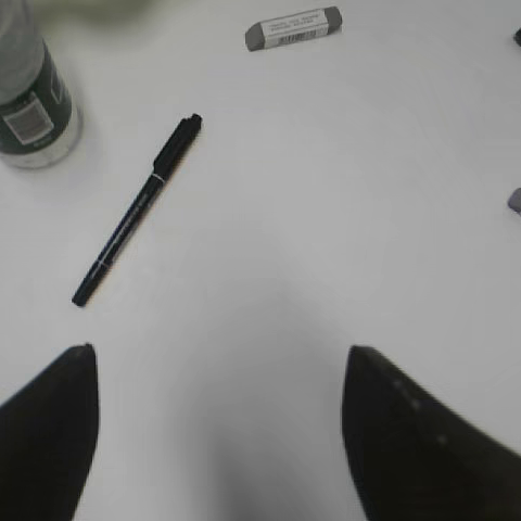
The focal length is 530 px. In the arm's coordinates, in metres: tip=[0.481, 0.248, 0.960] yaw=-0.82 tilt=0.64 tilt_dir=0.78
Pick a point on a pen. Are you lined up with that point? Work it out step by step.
Pen: at (183, 136)
Going straight down, the gripper lands at: (219, 392)
Error right in the image ≈ -0.023 m
Error up in the image ≈ 0.156 m
Image right, in the arm's axes = (cos(yaw), sin(yaw)) = (cos(-0.82), sin(-0.82)) = (0.682, -0.731)
Image up, in the arm's axes = (-sin(yaw), cos(yaw)) = (0.731, 0.682)
Move = error right × image right + error up × image up = -0.023 × (0.682, -0.731) + 0.156 × (0.731, 0.682) = (0.098, 0.123) m
Goal = tip + move = (0.481, 0.248) + (0.098, 0.123) = (0.579, 0.371) m
Length of the move = √(0.098² + 0.123²) = 0.157 m
Lined up (within 0.02 m)? 0.157 ≥ 0.02, so no
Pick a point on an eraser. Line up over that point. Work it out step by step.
Eraser: at (312, 24)
Going straight down, the gripper lands at: (219, 392)
Error right in the image ≈ 0.061 m
Error up in the image ≈ 0.237 m
Image right, in the arm's axes = (cos(yaw), sin(yaw)) = (cos(-0.82), sin(-0.82)) = (0.682, -0.731)
Image up, in the arm's axes = (-sin(yaw), cos(yaw)) = (0.731, 0.682)
Move = error right × image right + error up × image up = 0.061 × (0.682, -0.731) + 0.237 × (0.731, 0.682) = (0.215, 0.117) m
Goal = tip + move = (0.481, 0.248) + (0.215, 0.117) = (0.696, 0.365) m
Length of the move = √(0.215² + 0.117²) = 0.245 m
Lined up before moving (within 0.02 m)? 0.245 ≥ 0.02, so no
